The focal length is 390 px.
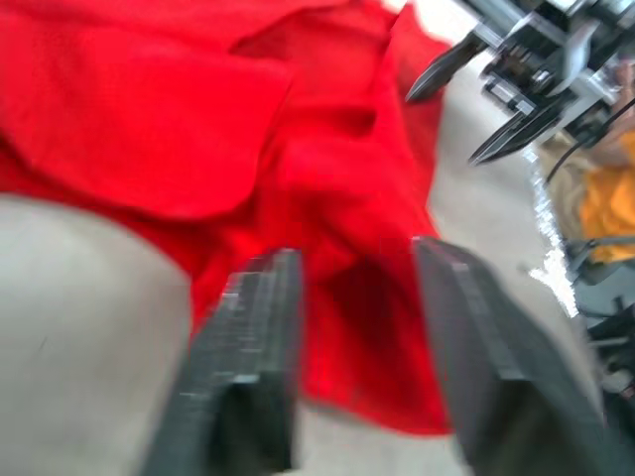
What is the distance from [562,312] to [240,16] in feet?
0.810

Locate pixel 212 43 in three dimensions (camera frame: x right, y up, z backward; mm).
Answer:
(-46, 85, -170)

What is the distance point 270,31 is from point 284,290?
18.8cm

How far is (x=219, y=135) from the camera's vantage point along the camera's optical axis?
0.140 meters

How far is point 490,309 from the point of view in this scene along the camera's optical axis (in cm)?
6.6

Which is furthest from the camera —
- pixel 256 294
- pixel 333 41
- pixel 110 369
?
pixel 333 41

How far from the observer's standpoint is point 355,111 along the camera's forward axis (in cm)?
20.2

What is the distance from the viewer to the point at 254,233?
0.407 ft

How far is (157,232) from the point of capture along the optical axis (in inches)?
4.68

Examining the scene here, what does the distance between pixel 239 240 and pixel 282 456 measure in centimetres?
7.0

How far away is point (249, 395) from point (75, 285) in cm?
7.1

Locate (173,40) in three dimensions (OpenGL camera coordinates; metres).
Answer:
(-0.058, 0.079, -0.154)

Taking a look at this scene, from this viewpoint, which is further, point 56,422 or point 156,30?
point 156,30

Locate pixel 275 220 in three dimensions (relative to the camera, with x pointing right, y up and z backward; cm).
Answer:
(-1.4, 0.5, -12.4)

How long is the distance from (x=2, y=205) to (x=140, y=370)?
0.058 m

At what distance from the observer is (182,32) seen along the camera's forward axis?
163 millimetres

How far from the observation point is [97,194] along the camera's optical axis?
0.117 meters

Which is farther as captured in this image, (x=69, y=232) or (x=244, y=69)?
(x=244, y=69)

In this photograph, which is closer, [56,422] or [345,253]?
[56,422]

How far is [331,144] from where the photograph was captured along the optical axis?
137 mm

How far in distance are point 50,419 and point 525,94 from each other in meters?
0.291

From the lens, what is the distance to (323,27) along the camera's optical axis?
0.263 metres

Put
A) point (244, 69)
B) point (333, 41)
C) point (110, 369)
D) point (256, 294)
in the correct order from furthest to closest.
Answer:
point (333, 41) → point (244, 69) → point (110, 369) → point (256, 294)
